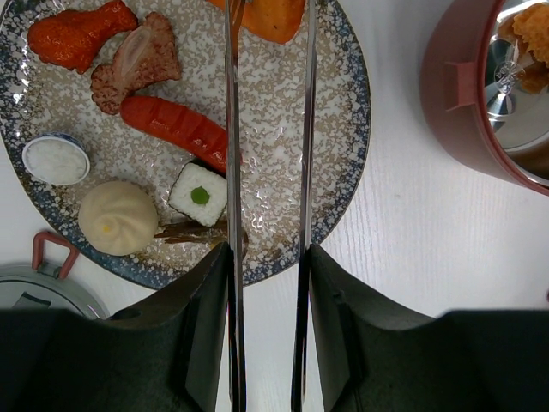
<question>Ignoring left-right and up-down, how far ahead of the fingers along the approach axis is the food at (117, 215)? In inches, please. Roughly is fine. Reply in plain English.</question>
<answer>Looking down the gripper's axis, the fingertips are behind the food at (117, 215) by 3 inches.</answer>
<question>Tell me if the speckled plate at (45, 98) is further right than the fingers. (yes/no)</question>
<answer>No.</answer>
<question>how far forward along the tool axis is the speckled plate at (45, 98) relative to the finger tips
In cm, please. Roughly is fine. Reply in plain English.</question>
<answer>The axial distance from the jaws to the speckled plate at (45, 98) is 15 centimetres.</answer>
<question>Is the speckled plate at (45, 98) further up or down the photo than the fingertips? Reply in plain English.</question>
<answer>The speckled plate at (45, 98) is further up in the photo.</answer>
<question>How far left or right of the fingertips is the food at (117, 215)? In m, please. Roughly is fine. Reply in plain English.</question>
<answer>For the fingers to line up with the food at (117, 215), the hand should shift 0.12 metres to the left.</answer>
